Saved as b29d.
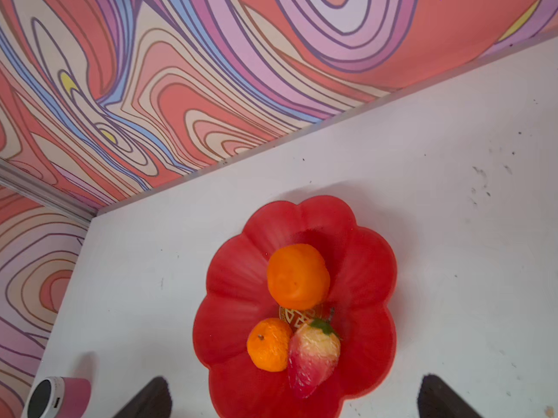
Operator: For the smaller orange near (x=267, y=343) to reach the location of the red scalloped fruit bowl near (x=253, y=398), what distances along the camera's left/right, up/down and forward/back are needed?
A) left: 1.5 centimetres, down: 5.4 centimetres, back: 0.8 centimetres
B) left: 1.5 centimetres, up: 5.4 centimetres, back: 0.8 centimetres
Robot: A)
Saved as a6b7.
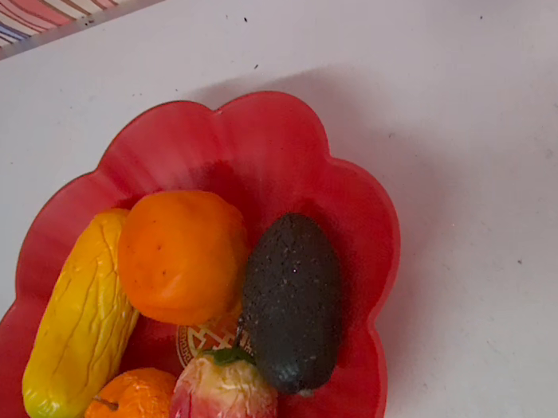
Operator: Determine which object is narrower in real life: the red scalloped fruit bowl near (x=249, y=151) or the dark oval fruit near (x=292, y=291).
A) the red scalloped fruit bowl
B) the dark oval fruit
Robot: B)
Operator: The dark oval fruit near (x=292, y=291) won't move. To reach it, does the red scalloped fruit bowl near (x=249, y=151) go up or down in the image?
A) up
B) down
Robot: B)
